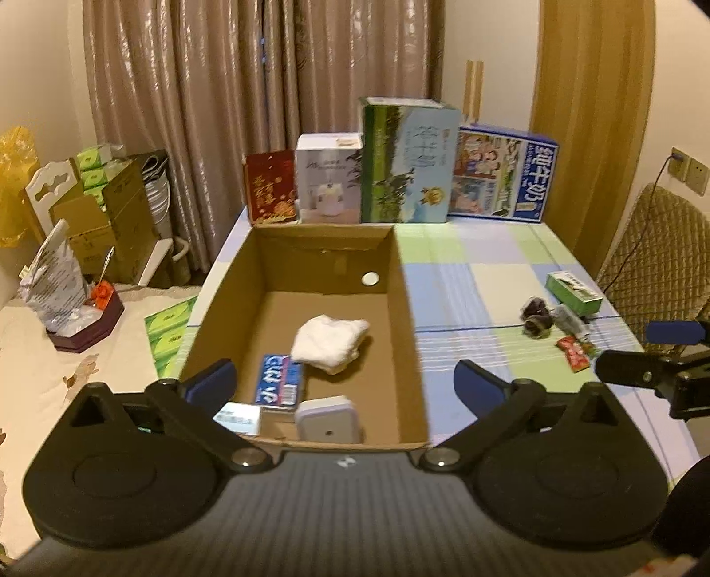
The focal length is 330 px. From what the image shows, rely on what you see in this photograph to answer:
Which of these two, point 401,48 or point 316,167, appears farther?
point 401,48

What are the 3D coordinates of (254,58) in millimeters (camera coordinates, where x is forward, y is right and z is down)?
(1204, -411, -1000)

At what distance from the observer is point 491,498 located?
4.5 cm

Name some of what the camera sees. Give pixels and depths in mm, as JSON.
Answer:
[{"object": "cardboard box", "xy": [406, 311], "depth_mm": 357}]

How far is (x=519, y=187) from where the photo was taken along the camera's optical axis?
2.360ft

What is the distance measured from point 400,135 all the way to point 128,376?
33.90 inches

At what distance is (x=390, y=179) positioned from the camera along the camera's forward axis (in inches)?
26.82

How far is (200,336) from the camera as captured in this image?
30.4 centimetres

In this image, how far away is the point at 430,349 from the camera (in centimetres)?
46.3

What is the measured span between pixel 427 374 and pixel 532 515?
1.334 feet

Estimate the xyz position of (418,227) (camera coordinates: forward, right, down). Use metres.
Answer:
(0.744, 0.166, -0.123)

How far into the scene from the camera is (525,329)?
1.587ft

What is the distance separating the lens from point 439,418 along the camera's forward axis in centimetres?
37.0

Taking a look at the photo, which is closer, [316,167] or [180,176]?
[316,167]

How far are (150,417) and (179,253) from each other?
1816mm

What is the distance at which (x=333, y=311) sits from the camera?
1.703ft

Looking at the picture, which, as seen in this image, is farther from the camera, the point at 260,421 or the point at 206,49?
the point at 206,49

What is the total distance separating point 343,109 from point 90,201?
1153mm
